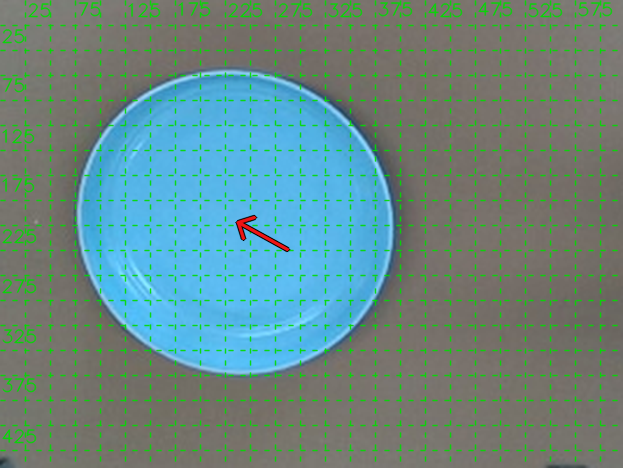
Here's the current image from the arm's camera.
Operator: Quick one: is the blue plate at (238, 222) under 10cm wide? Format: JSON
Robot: {"result": false}
